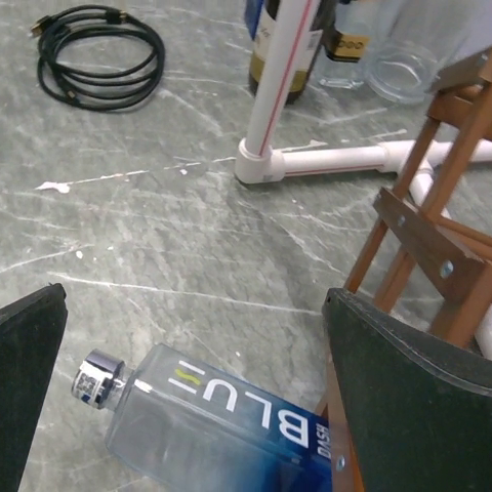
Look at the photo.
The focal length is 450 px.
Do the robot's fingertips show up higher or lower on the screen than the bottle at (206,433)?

higher

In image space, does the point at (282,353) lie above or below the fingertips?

below

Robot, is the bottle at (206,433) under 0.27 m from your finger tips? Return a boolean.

true

